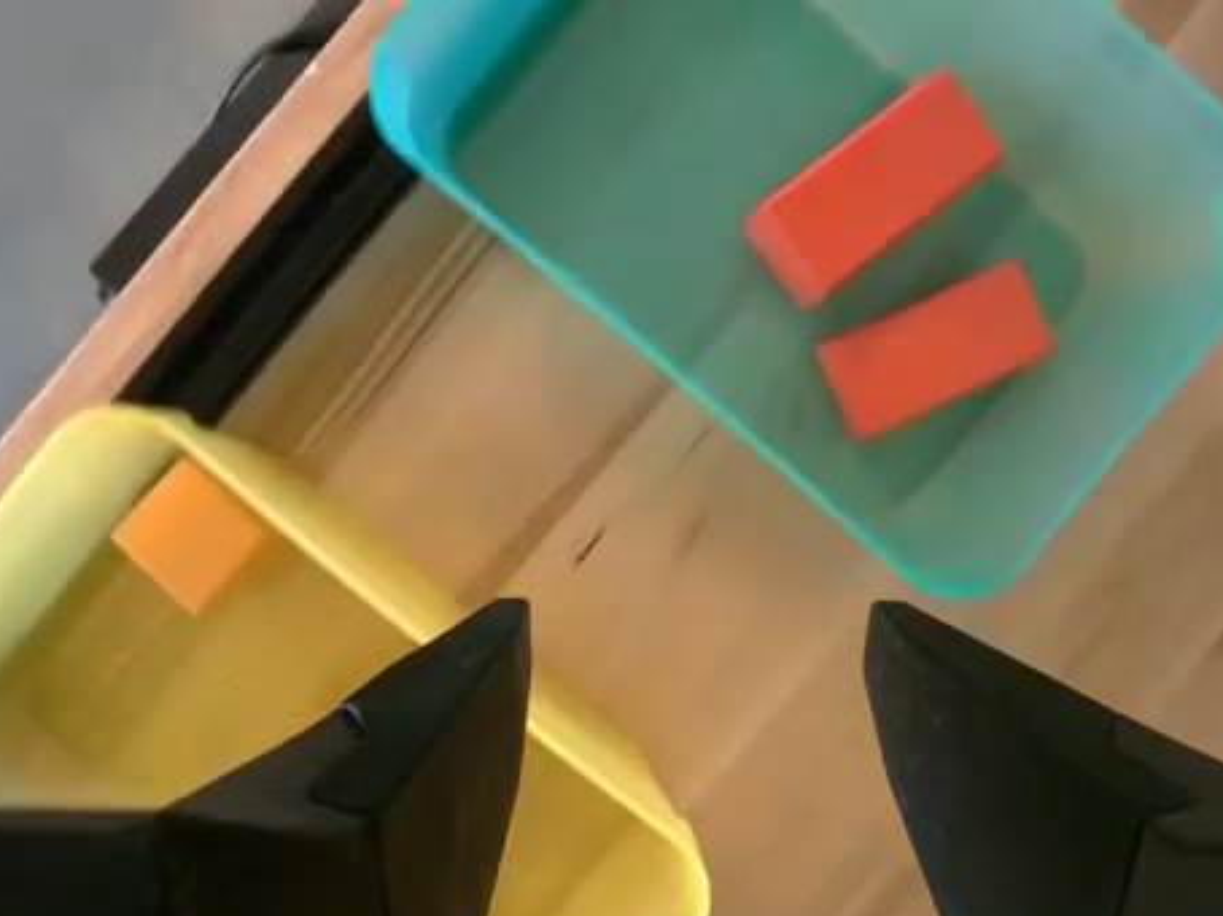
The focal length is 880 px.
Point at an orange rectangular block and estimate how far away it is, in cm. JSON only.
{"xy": [187, 534], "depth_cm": 22.7}
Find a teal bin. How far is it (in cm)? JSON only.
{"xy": [607, 119], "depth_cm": 25.2}
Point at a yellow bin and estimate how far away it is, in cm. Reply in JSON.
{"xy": [49, 691], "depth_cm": 25.8}
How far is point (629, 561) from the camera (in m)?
0.262
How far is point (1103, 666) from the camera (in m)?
0.267
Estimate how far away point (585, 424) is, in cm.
25.9
